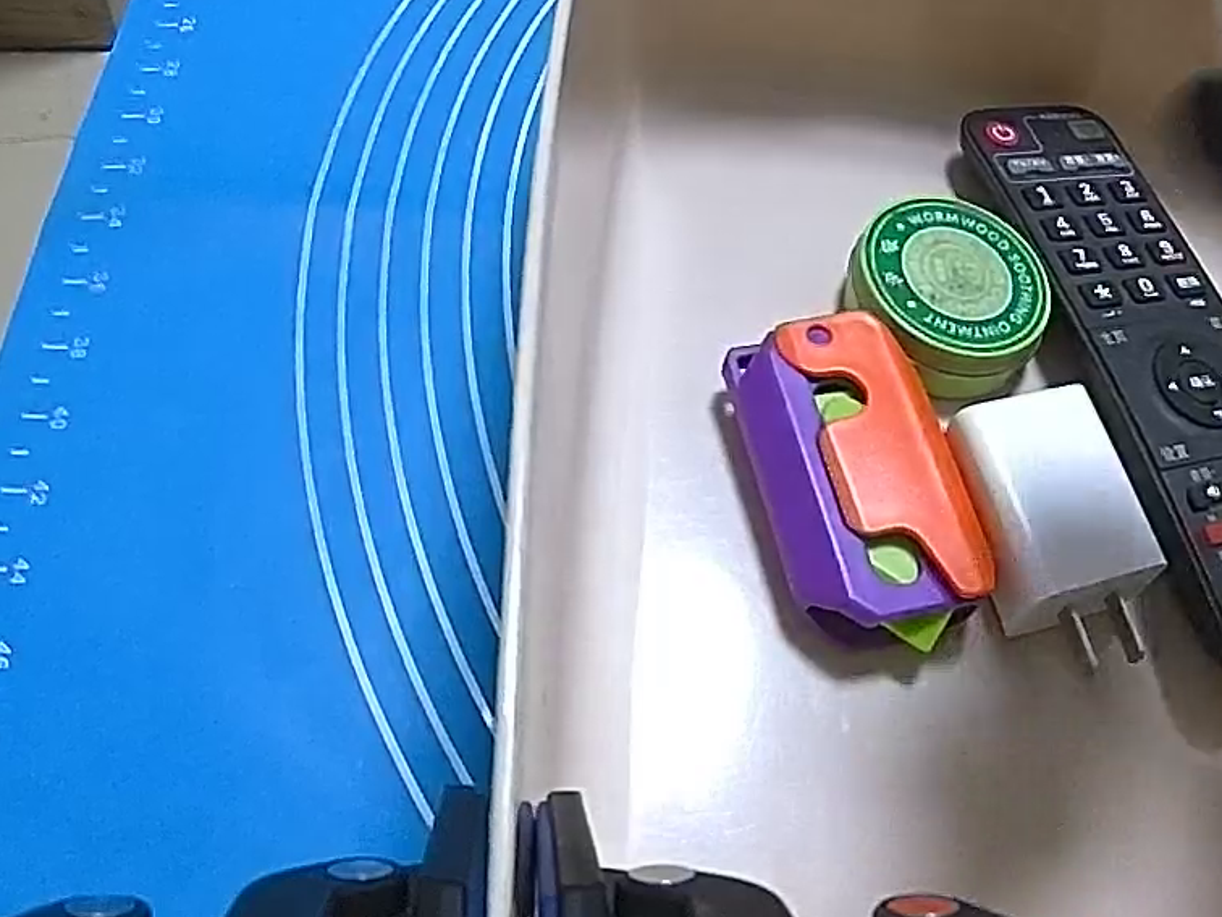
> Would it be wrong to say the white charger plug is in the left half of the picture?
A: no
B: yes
B
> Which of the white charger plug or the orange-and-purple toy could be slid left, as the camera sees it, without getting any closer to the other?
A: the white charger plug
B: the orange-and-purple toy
B
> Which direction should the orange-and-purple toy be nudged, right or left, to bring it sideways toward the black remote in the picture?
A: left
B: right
B
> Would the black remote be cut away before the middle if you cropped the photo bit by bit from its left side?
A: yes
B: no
B
